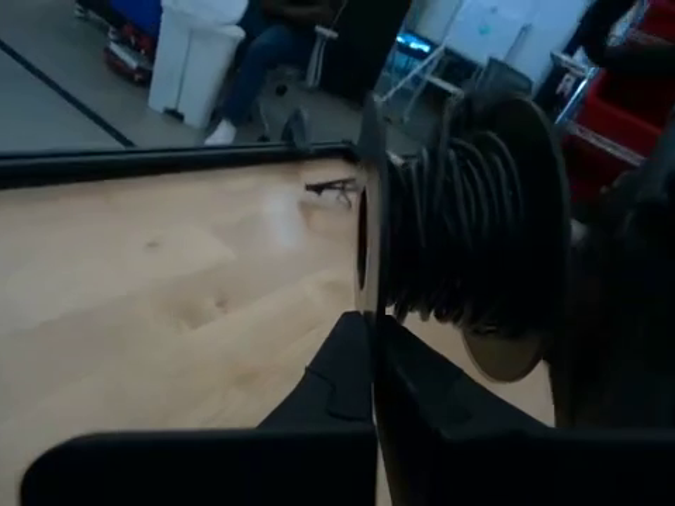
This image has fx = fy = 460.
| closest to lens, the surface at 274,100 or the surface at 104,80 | surface at 104,80 |
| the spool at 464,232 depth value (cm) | 11 |
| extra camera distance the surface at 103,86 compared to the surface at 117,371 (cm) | 242 |
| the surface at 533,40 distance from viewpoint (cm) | 387 |
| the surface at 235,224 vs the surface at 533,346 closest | surface at 533,346 |
